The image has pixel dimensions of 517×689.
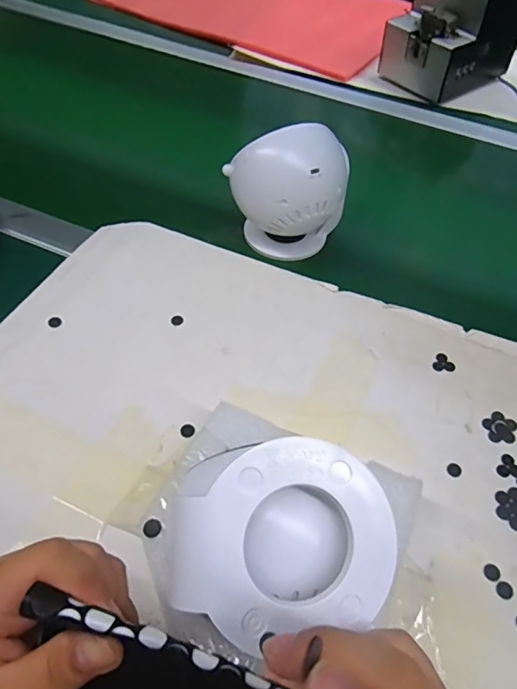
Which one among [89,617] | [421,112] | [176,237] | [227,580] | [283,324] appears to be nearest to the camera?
[89,617]

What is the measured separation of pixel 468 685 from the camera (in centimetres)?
26.3

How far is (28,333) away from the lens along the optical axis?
40.9 cm

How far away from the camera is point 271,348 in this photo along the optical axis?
40.5cm

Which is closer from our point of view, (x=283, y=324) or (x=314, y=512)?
(x=314, y=512)

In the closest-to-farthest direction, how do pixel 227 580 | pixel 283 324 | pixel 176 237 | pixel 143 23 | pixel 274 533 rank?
pixel 227 580 < pixel 274 533 < pixel 283 324 < pixel 176 237 < pixel 143 23

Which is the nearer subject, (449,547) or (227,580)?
(227,580)

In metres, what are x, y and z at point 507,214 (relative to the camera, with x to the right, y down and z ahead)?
(0.656, -0.341, 1.183)

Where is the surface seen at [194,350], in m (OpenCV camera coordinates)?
(-0.053, 0.005, 0.403)

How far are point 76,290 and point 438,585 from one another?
37.3cm

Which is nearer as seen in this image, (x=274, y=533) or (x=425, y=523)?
(x=274, y=533)

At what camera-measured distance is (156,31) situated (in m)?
0.820

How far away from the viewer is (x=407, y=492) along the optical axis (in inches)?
11.55

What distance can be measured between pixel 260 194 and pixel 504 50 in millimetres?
587

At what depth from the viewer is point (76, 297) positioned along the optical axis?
1.426 ft

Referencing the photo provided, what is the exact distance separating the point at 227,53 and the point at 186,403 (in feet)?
2.190

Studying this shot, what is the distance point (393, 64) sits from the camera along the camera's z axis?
0.707 m

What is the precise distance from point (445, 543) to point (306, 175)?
30.2 cm

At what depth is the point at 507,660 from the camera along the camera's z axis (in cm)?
26.8

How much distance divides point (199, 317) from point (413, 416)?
0.202 metres

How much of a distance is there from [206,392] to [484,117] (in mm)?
613

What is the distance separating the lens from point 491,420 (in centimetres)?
36.2

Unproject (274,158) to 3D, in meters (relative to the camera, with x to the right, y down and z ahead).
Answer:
(0.014, -0.160, 0.403)
